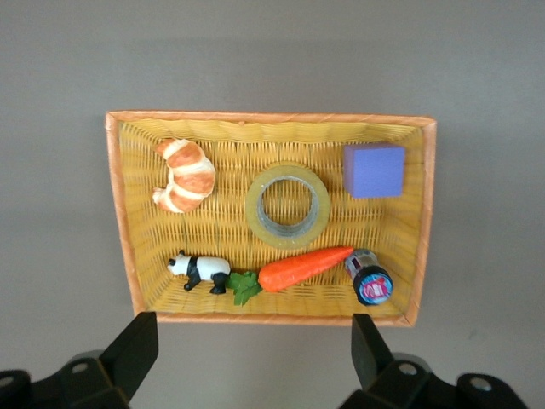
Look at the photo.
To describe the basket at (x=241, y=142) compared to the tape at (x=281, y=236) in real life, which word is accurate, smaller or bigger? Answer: bigger
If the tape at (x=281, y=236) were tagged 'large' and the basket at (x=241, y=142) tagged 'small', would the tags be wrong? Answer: yes
